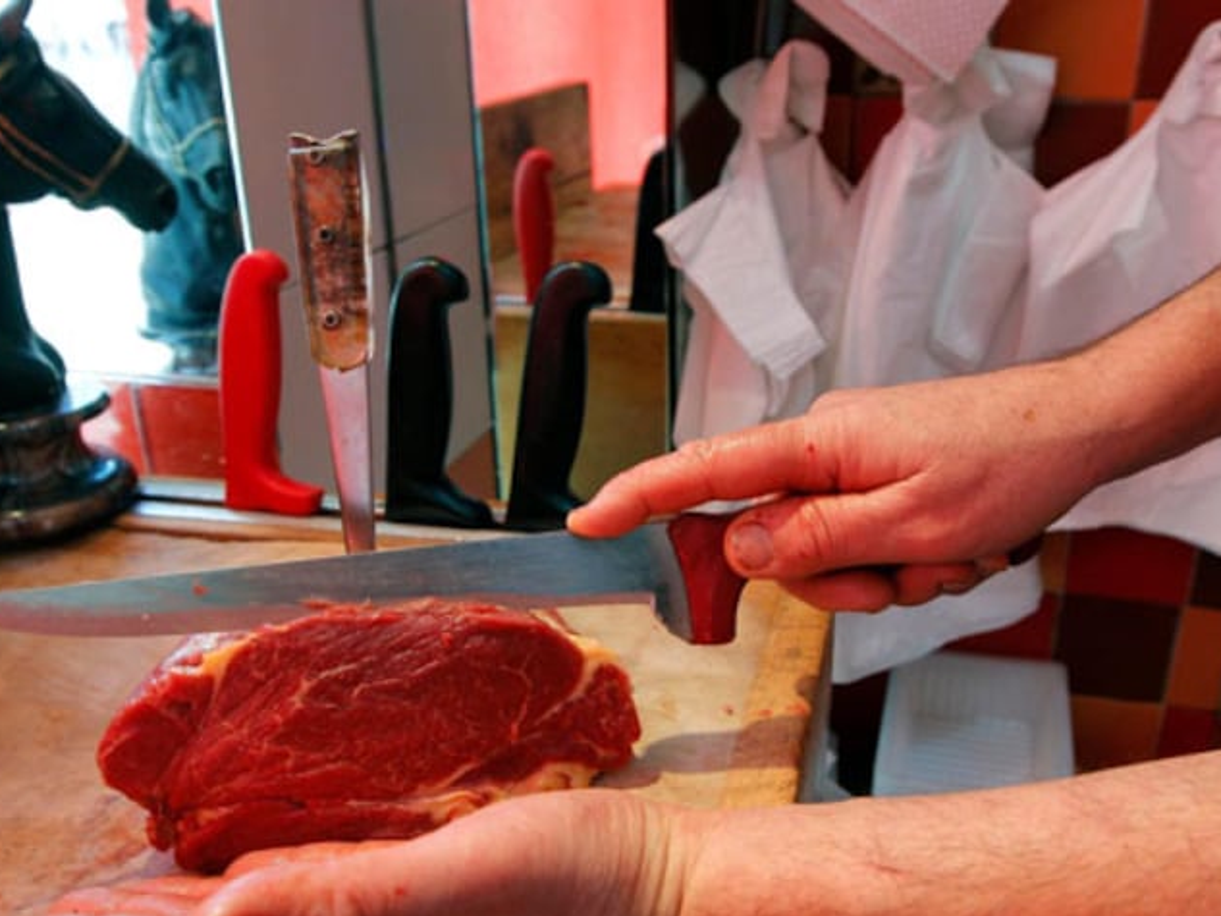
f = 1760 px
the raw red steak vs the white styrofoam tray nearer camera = the raw red steak
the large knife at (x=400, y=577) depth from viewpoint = 26.5 inches
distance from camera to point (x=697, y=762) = 26.9 inches
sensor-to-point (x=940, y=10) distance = 34.6 inches
